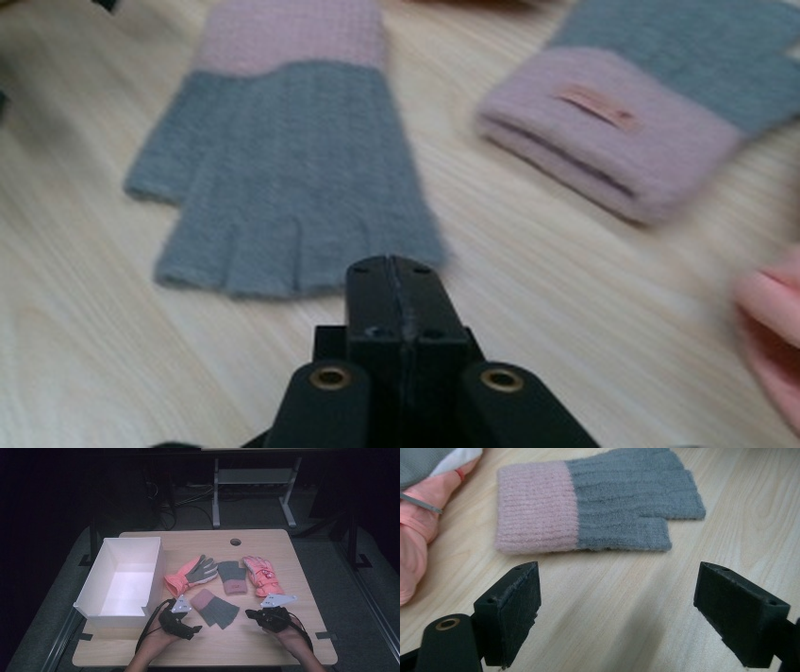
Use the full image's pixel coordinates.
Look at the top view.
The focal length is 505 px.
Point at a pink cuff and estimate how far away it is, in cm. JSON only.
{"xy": [294, 33], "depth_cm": 24.3}
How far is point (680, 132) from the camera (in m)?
0.177
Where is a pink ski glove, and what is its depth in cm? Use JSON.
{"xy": [789, 328], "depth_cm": 11.9}
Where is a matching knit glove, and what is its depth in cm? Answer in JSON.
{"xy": [643, 109], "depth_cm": 17.9}
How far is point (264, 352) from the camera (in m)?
0.156
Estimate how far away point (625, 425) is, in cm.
13.8
